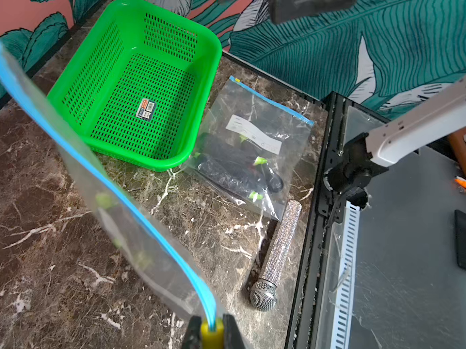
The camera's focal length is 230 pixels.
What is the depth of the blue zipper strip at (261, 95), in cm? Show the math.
Physical size ≈ 26.6 cm
Edges: (229, 77), (313, 124)
Size in the image = sqrt((313 - 229)^2 + (124 - 77)^2) = 96 px
Depth = focal length * physical size / size in the image = 230 * 26.6 / 96 = 63.7 cm
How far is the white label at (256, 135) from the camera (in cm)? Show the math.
Physical size ≈ 13.7 cm
Edges: (230, 120), (280, 148)
Size in the image = sqrt((280 - 230)^2 + (148 - 120)^2) = 57 px
Depth = focal length * physical size / size in the image = 230 * 13.7 / 57 = 55.3 cm
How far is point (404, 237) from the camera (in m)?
0.596
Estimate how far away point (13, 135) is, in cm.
46.2
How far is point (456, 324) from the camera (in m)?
0.542
